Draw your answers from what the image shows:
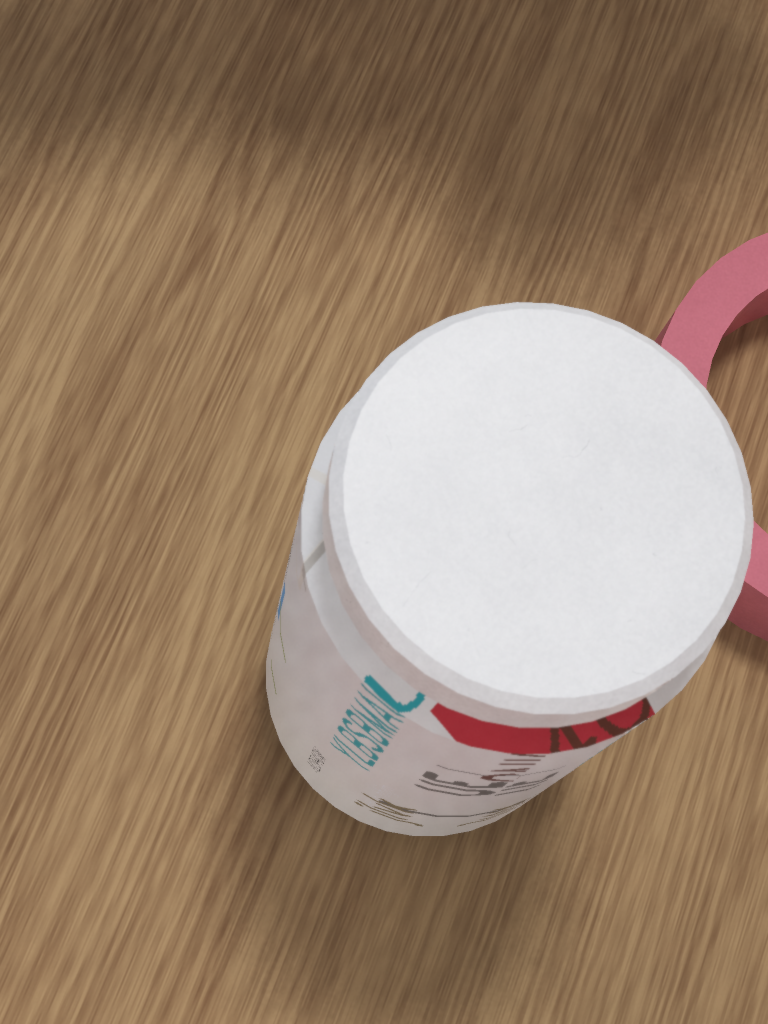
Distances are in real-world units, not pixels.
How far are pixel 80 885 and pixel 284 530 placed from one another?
9.0 cm

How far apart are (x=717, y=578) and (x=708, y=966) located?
0.487ft

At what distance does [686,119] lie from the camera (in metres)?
0.429

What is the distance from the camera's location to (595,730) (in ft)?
0.850

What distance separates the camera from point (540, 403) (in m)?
0.254

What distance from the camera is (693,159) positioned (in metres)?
0.426

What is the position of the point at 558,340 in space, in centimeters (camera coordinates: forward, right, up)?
(25.8, 2.7, 2.6)

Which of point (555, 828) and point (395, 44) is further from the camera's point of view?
point (395, 44)

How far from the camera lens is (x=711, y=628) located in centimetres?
24.8

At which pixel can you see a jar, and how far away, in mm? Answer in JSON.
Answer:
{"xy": [502, 565], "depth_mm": 246}

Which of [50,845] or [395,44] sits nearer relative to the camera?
[50,845]

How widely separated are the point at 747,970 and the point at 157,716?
139 mm

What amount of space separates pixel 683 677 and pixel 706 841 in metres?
0.123

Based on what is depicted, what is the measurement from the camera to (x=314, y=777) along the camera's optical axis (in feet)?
1.152

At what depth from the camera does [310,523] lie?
264 millimetres

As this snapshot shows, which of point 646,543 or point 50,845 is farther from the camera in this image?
point 50,845

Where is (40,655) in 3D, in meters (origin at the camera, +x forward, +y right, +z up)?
(0.370, -0.075, -0.031)

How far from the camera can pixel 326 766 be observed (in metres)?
0.332
